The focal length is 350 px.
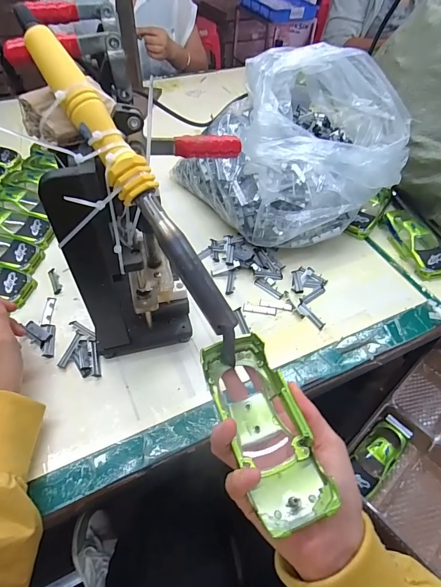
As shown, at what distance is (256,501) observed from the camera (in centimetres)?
22.3

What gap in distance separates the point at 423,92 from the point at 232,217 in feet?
1.135

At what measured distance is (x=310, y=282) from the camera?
489 millimetres

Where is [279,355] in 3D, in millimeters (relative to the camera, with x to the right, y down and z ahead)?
(71, 74, 416)

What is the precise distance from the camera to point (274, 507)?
0.726 ft

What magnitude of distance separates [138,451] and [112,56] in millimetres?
366

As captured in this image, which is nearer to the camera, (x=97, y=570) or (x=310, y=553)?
(x=310, y=553)

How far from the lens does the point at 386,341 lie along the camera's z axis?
0.436 meters

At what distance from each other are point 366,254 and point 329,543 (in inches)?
16.31

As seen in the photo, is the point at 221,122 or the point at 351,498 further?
the point at 221,122

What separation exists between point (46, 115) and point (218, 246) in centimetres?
31.1

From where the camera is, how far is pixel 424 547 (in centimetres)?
46.6

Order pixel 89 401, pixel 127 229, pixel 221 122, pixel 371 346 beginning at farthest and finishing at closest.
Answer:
pixel 221 122, pixel 371 346, pixel 89 401, pixel 127 229

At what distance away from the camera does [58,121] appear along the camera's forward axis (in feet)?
0.796

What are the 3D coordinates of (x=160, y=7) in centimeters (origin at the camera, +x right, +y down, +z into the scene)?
(-17.1, -82.2, 100.0)

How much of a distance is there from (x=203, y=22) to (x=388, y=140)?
2.453m

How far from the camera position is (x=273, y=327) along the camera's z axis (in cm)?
44.2

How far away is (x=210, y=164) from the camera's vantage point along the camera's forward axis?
516 millimetres

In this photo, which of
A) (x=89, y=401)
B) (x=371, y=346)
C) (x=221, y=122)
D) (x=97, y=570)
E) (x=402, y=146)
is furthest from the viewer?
(x=97, y=570)

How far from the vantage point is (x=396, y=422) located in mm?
543

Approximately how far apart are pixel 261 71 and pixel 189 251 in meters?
0.302

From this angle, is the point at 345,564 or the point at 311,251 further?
the point at 311,251

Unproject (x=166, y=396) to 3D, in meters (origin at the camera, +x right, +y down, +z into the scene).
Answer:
(-0.059, 0.113, 0.382)
